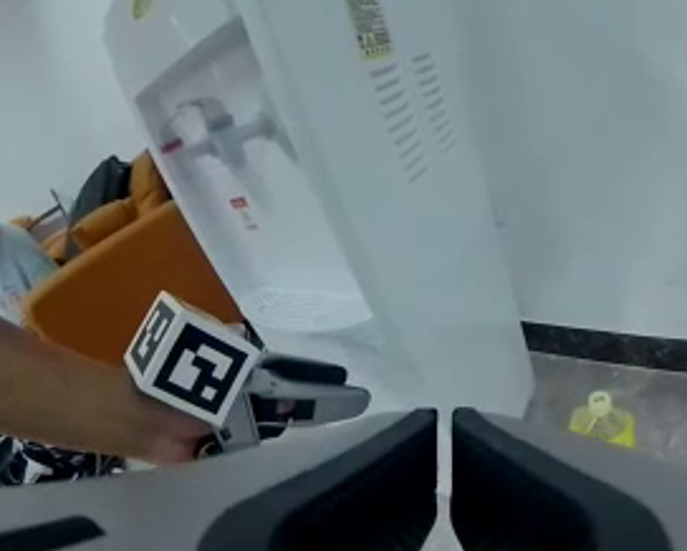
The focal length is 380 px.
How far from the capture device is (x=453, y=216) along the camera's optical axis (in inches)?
16.80

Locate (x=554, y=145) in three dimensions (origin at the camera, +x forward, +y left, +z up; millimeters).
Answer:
(448, -283, 178)

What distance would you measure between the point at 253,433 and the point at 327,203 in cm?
19.2

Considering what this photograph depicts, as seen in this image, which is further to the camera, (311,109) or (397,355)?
(397,355)

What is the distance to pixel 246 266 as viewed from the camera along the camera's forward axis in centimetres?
50.7

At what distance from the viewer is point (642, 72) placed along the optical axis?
0.32 metres

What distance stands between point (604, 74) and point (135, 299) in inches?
40.42

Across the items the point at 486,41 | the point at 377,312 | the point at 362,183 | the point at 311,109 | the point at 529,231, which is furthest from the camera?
the point at 529,231

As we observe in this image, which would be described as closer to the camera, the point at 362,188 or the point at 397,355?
the point at 362,188

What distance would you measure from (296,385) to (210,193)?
239mm

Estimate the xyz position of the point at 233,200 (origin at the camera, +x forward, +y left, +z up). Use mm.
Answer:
(437, 126, 82)

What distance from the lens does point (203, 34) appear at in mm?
263

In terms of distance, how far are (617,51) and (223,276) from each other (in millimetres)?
568

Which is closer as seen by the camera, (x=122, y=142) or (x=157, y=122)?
(x=157, y=122)

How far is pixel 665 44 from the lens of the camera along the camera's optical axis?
10.96 inches

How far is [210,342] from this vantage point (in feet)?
0.94

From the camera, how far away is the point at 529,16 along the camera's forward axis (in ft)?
1.20

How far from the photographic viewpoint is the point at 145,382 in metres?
0.27

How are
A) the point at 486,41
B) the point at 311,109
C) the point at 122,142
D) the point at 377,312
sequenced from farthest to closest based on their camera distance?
the point at 122,142
the point at 486,41
the point at 377,312
the point at 311,109

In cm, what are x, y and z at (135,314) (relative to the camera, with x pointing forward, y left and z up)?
(91.6, 50.0, -9.8)

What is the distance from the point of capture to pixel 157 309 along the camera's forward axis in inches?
12.22

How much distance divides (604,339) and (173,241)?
0.99 meters

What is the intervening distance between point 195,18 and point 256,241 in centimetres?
25.3
